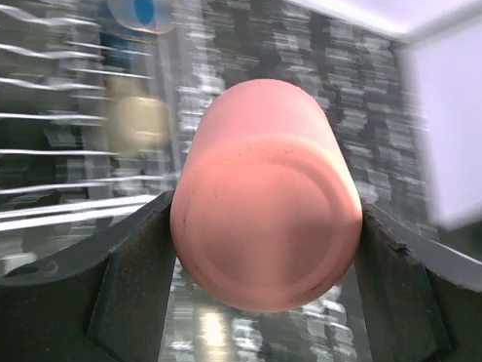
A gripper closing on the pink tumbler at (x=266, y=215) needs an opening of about 6 cm.
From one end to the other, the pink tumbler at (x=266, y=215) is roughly 8 cm.
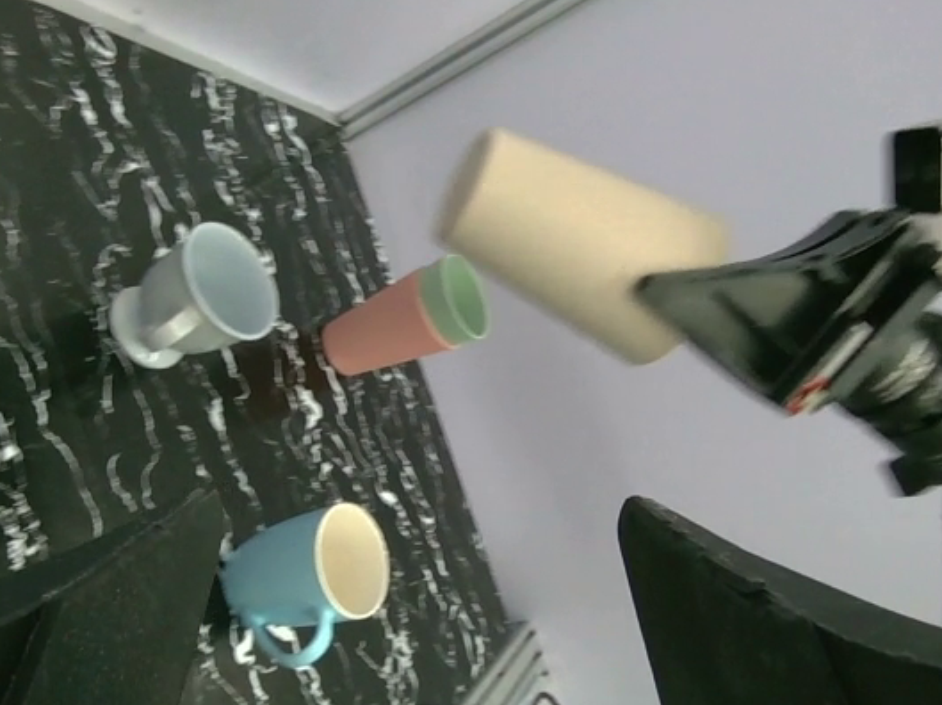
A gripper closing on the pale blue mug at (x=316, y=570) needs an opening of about 12 cm.
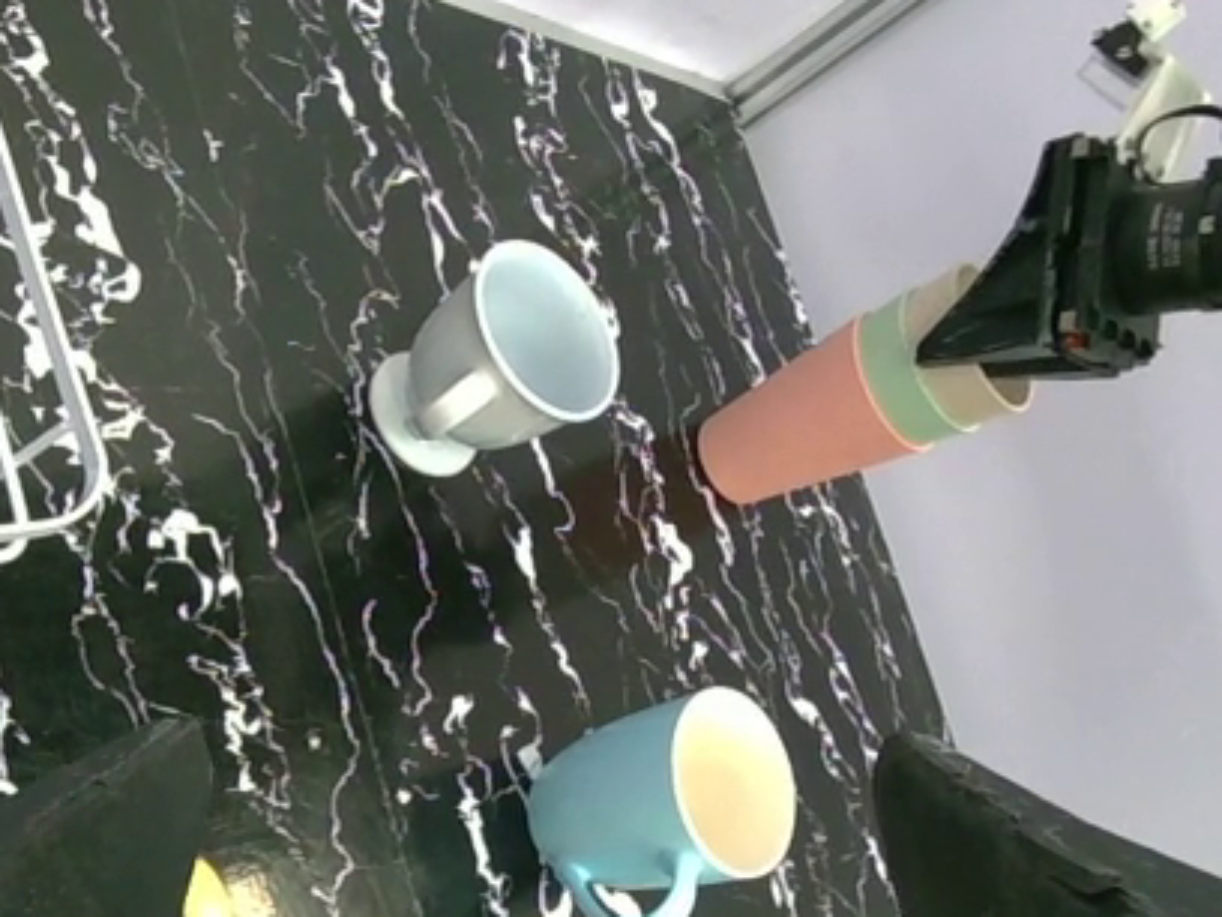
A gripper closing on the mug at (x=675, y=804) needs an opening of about 8 cm.
